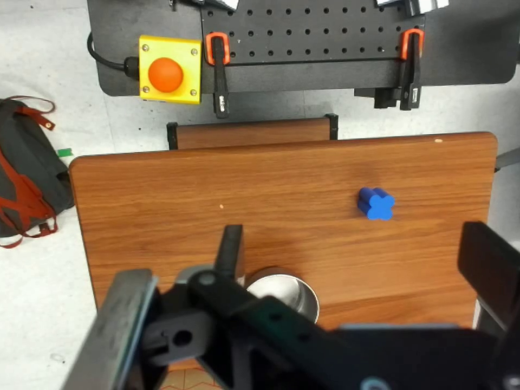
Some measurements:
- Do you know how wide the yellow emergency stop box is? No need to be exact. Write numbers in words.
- seven centimetres
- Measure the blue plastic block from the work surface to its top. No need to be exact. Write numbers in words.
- five centimetres
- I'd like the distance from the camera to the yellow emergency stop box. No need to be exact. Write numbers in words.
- forty-eight centimetres
